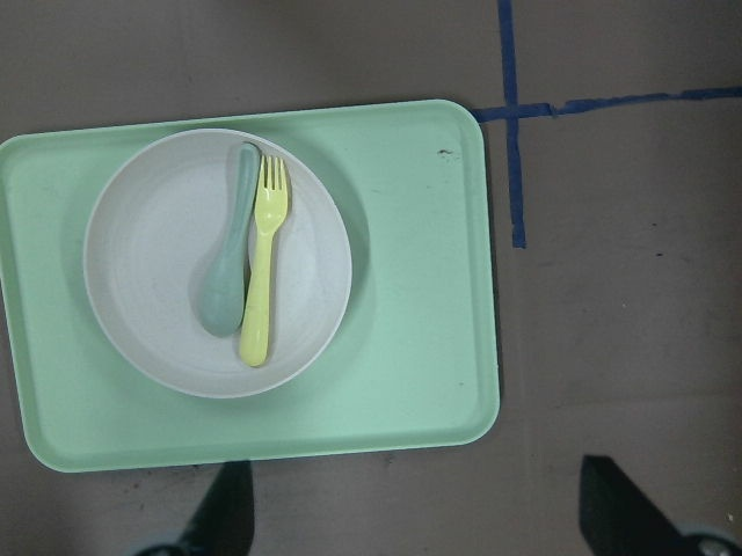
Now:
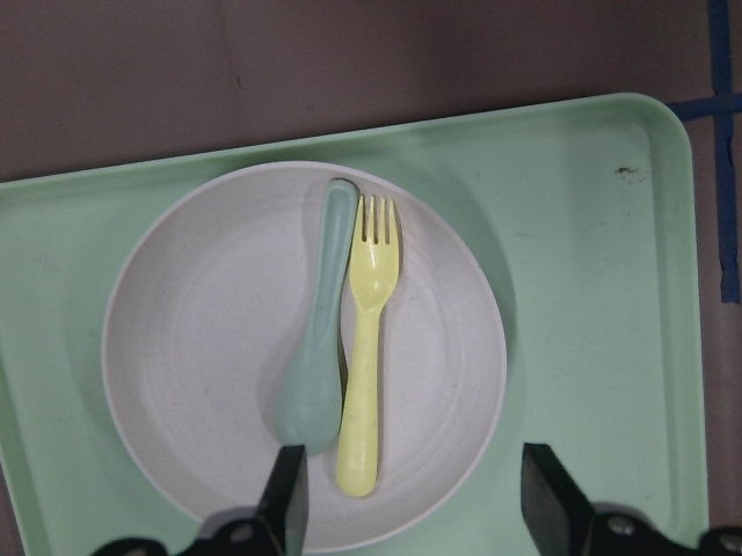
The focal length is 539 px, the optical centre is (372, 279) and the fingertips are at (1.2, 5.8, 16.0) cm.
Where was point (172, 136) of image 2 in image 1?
[141, 110]
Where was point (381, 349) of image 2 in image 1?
[274, 262]
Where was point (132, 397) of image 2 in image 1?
[103, 285]
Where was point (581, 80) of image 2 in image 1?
[416, 89]
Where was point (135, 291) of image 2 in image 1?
[108, 211]
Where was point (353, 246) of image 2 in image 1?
[257, 190]
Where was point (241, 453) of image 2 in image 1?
[176, 331]
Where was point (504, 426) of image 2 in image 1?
[361, 323]
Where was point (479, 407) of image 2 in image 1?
[339, 306]
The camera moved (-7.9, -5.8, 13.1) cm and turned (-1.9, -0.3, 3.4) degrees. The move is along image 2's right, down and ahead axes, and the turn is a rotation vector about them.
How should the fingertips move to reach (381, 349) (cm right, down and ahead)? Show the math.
In image 1: (274, 262)
Lens distortion: small
Without the rotation = (274, 262) rotated by (1.9, 0.3, -3.4) degrees = (275, 250)
Shift in x = 275 - 381 = -106 px
Pixels from centre = 275 - 372 = -97 px
Depth = (focal length * move right - pixels from centre * move ahead) / shift = (539 * (-7.9) - (-97) * 13.1) / (-106) = (-4258.1 - (-1270.7)) / (-106) = -2987.4 / (-106) = 28.2 cm
Right of the camera = (x - centre x) * depth / focal length = (381 - 372) * 28.2 / 539 = 0.5 cm
Down from the camera = (y - centre y) * depth / focal length = (349 - 279) * 28.2 / 539 = 3.7 cm
From the fingertips = (right, down, depth) - fingertips = (0.5, 3.7, 28.2) - (1.2, 5.8, 16.0) = (-0.7, -2.1, 12.2) cm
Between the fingers? no
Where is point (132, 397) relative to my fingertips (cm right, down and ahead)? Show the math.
In image 1: (103, 285)
Lens distortion: small
Without the rotation = (103, 285) rotated by (1.9, 0.3, -3.4) degrees = (107, 283)
Shift in y = 283 - 397 = -114 px
Pixels from centre = 283 - 279 = 4 px
Depth = (focal length * move down - pixels from centre * move ahead) / shift = (539 * (-5.8) - 4 * 13.1) / (-114) = (-3126.2 - 52.4) / (-114) = -3178.6 / (-114) = 27.9 cm
Right of the camera = (x - centre x) * depth / focal length = (132 - 372) * 27.9 / 539 = -12.4 cm
Down from the camera = (y - centre y) * depth / focal length = (397 - 279) * 27.9 / 539 = 6.1 cm
From the fingertips = (right, down, depth) - fingertips = (-12.4, 6.1, 27.9) - (1.2, 5.8, 16.0) = (-13.6, 0.3, 11.9) cm
Between the fingers? no
